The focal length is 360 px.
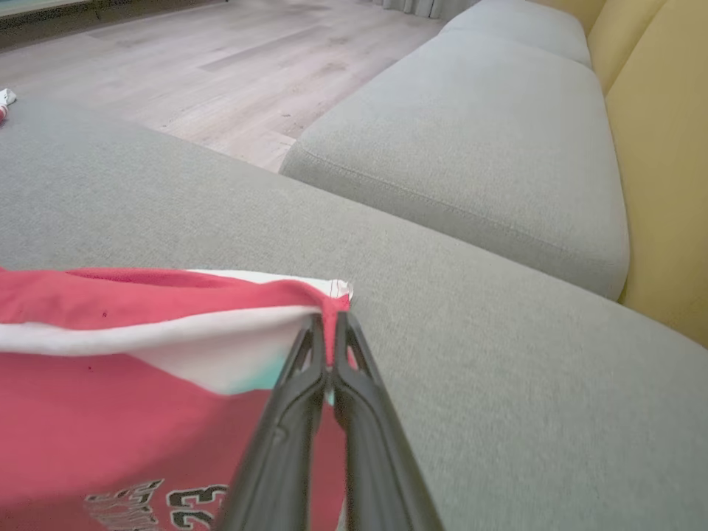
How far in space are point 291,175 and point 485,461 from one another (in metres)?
0.501

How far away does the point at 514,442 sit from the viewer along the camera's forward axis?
0.836 ft

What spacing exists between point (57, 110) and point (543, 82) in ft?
3.381

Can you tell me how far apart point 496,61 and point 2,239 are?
111.7 centimetres

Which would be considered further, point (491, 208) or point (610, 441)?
point (491, 208)

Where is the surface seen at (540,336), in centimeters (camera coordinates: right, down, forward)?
(16.6, 6.4, 33.3)

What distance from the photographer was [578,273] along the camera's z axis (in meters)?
0.526

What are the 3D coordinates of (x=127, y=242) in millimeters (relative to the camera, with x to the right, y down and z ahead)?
(-209, -22, 320)

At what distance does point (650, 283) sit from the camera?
525 millimetres

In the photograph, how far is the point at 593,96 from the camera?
1005 mm

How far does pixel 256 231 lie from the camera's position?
360 mm

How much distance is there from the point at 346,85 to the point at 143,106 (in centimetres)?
91.0

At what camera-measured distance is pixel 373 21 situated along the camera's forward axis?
110.18 inches

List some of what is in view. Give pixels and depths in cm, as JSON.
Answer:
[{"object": "yellow cushion", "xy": [700, 184], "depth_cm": 51.8}, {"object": "pale wooden floor", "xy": [147, 66], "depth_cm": 163.3}]

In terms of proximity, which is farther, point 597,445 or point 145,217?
point 145,217

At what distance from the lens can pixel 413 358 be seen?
0.287 m

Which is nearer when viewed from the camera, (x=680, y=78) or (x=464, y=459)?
(x=464, y=459)

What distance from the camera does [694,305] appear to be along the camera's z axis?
0.465m
